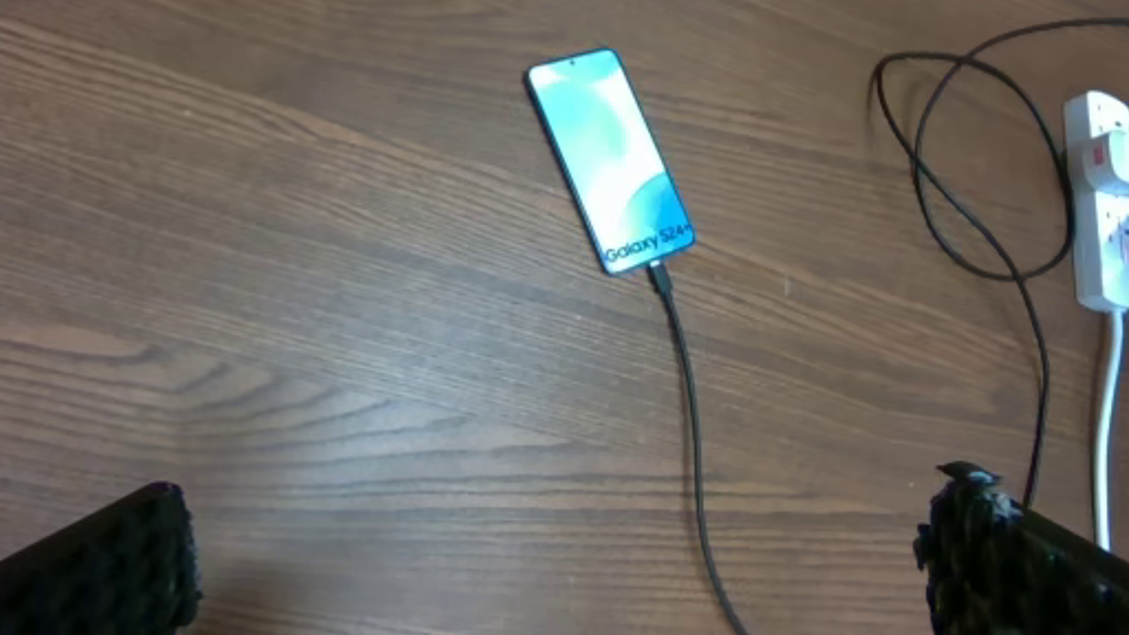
Longest side of the phone at [578, 89] — how long in millimeters? Answer in a sentence. -> The real-world length of the phone at [578, 89] comes to approximately 155 millimetres.
